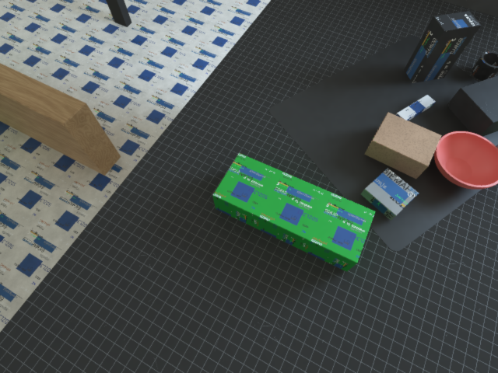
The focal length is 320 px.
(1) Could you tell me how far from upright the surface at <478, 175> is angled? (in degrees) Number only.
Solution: 59
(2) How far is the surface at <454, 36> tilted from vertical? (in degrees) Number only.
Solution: 0
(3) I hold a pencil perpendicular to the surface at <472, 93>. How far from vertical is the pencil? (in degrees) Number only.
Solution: 1
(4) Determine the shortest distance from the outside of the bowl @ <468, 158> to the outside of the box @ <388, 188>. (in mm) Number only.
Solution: 58
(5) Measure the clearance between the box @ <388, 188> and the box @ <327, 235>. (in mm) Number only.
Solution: 39
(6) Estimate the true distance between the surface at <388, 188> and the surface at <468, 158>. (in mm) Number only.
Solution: 187
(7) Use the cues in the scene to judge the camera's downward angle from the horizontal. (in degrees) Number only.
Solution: 62
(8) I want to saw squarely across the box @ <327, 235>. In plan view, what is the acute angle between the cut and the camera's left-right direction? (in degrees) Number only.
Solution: 63
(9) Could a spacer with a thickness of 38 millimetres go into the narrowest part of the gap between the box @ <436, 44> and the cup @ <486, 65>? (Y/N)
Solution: Y.
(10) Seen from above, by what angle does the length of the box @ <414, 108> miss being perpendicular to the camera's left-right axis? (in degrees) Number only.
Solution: 56
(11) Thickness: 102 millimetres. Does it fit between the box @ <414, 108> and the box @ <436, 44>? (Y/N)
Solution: N.
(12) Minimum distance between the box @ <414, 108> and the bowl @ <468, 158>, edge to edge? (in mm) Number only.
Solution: 76
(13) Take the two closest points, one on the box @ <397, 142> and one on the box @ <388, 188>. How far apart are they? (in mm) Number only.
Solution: 22
